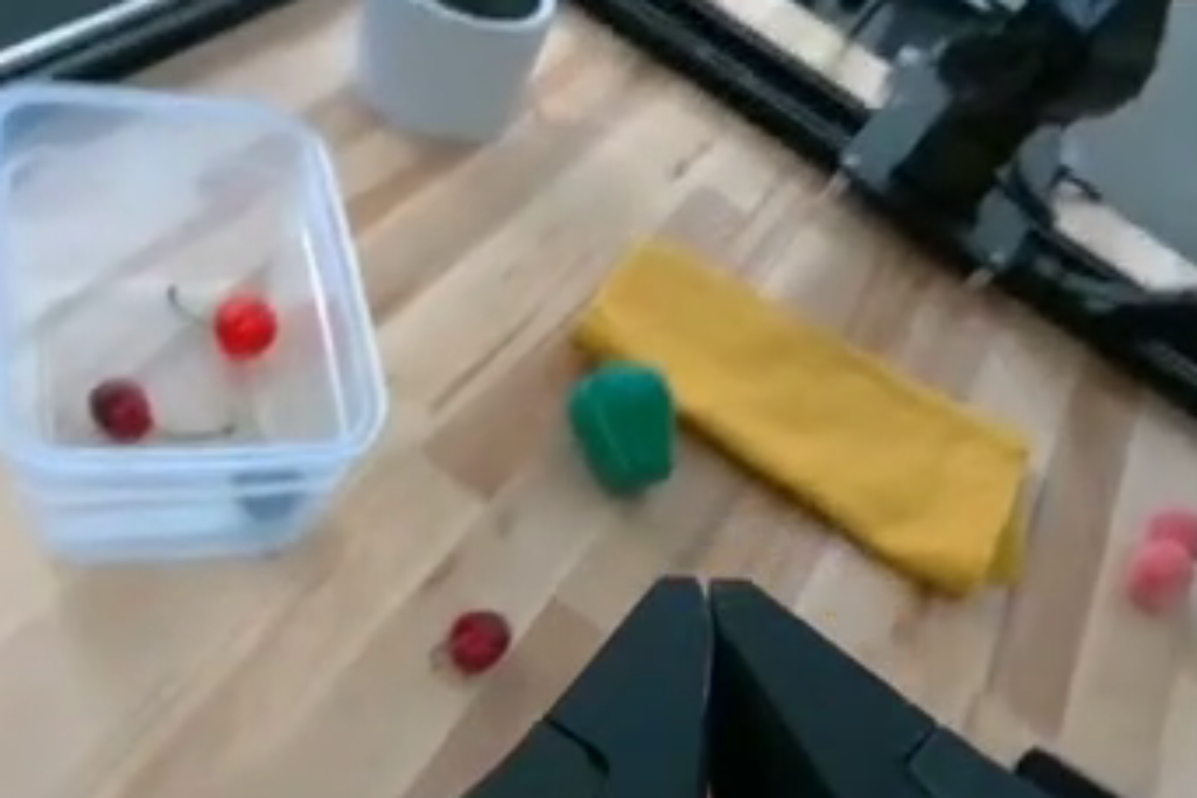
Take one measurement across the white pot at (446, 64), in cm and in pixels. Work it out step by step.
Physical size ≈ 9.0 cm
Edge pixels: (365, 8), (534, 66)
Apparent size = √((534 − 365)² + (66 − 8)²) = 179 px
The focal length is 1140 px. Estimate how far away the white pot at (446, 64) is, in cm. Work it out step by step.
Depth = focal length × physical size / apparent size = 1140 × 9.0 / 179 = 57.3 cm
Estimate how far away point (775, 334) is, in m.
0.599
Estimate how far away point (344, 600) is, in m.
0.423
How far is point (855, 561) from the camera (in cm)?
53.1
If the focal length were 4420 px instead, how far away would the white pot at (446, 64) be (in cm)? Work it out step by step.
Depth = focal length × physical size / apparent size = 4420 × 9.0 / 179 = 222.2 cm
